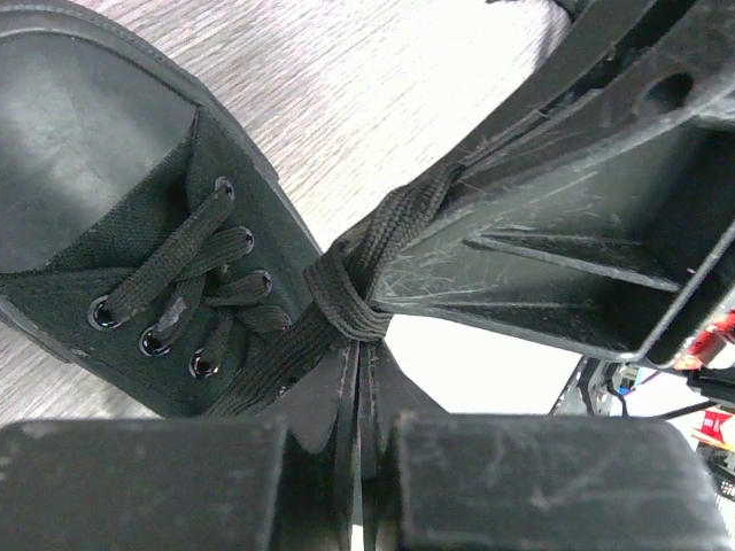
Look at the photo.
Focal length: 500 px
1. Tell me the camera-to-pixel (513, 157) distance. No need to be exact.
~10 centimeters.
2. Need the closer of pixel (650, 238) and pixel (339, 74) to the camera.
Pixel (650, 238).
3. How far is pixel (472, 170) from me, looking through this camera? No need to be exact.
~11 centimeters.
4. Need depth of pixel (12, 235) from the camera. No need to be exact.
~11 centimeters.
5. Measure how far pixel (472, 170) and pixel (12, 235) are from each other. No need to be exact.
~10 centimeters.
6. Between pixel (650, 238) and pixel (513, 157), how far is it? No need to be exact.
~4 centimeters.
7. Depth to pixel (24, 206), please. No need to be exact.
~11 centimeters.
